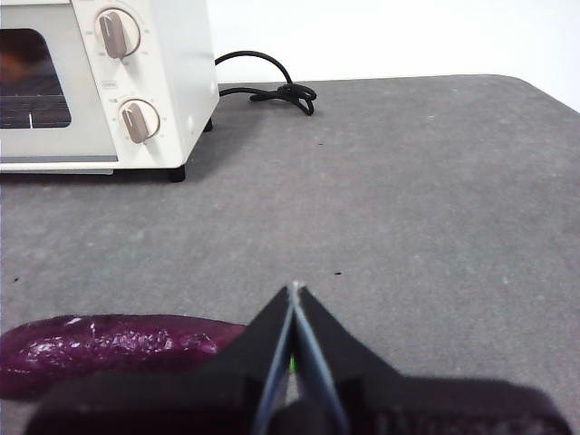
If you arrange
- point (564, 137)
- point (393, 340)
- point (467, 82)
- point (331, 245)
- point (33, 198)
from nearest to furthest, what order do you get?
point (393, 340) → point (331, 245) → point (33, 198) → point (564, 137) → point (467, 82)

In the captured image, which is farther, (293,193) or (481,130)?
(481,130)

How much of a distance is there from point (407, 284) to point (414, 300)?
16 millimetres

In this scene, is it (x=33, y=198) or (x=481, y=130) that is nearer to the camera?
(x=33, y=198)

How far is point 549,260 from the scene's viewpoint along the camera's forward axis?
324 mm

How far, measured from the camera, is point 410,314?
28.2cm

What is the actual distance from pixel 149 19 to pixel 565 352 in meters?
0.387

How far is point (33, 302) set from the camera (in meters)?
0.297

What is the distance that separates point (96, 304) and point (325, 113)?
1.409 feet

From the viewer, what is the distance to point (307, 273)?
0.318 m

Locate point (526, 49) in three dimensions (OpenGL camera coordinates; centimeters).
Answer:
(41.4, 30.1, -73.9)

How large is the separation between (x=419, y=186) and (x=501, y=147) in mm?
152

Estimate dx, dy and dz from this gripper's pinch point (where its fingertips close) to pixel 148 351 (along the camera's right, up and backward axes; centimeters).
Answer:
(-8.1, -4.7, -8.9)

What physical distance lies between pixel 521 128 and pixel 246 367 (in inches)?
22.63

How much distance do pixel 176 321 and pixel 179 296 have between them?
0.211ft

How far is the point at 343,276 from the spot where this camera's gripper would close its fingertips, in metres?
0.185

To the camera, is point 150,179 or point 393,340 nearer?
point 393,340

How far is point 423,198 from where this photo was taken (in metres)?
0.405

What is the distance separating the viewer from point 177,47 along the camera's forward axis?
39.6 centimetres

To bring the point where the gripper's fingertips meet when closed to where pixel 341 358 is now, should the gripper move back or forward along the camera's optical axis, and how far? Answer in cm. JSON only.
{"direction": "back", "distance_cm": 4.9}

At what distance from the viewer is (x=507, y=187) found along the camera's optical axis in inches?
16.49

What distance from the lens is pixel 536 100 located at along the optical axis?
63.6 centimetres

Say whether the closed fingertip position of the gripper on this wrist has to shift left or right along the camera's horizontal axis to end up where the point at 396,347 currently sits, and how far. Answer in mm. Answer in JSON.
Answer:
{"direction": "right", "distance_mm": 63}

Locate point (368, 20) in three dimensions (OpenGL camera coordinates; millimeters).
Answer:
(123, 341, -713)

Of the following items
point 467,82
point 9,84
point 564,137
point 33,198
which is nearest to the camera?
point 9,84

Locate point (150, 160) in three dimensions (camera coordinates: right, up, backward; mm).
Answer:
(-145, 55, -405)

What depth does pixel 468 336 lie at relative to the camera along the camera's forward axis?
26.5cm
